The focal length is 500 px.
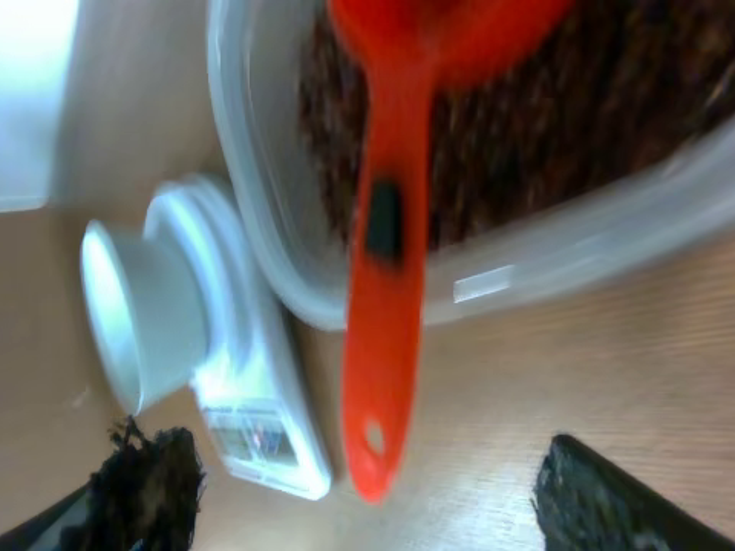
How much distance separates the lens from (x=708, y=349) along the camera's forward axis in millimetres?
132

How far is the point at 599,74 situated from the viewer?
97 mm

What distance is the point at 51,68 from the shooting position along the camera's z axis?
64.8 cm

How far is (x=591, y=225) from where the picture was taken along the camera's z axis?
77 millimetres

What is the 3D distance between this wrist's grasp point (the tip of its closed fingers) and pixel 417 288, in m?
0.035

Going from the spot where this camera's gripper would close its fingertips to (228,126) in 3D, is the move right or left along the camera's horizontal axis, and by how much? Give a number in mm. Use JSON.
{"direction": "left", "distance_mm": 47}

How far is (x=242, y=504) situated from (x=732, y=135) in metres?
0.503

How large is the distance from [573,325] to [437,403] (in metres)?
0.082

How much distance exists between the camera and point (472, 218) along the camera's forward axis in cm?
12.5

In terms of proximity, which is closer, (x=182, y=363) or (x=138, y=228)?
(x=182, y=363)

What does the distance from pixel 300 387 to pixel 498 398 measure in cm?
14.7

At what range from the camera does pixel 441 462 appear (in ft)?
0.751

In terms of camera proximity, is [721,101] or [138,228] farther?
[138,228]

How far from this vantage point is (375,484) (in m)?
0.115

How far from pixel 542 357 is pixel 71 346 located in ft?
3.517

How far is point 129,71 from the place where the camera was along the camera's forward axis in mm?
494

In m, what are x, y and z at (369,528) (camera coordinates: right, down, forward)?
(0.002, 0.150, 0.293)

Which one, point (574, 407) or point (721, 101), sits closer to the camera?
point (721, 101)

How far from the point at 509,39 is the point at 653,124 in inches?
1.39

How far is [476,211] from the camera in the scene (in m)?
0.124

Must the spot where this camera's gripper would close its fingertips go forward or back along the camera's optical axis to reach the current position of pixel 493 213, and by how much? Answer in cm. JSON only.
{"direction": "forward", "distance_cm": 2.5}

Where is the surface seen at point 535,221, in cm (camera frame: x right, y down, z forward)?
(3.8, -1.2, 11.2)

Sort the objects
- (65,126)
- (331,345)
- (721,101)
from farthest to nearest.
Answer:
1. (65,126)
2. (331,345)
3. (721,101)

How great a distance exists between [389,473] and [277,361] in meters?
0.198

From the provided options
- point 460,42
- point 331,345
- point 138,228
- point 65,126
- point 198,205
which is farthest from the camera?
point 65,126

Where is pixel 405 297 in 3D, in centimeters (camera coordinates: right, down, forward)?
(0.8, 0.5, 10.5)

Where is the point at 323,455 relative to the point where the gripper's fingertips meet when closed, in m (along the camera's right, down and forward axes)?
(-0.028, 0.075, 0.209)
